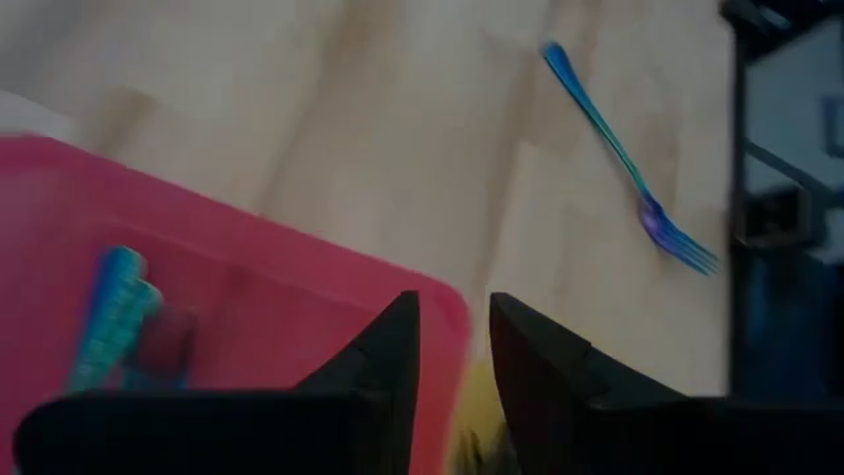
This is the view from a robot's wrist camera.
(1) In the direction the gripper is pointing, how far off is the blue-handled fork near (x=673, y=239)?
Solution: 0.215 m
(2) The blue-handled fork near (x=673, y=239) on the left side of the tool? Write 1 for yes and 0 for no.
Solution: 0
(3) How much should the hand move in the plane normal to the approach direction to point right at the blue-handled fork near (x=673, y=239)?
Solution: 0.183 m to the right and 0.056 m down
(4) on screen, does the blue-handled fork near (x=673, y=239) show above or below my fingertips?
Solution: above
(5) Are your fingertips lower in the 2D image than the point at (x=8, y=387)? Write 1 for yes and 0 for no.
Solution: 0
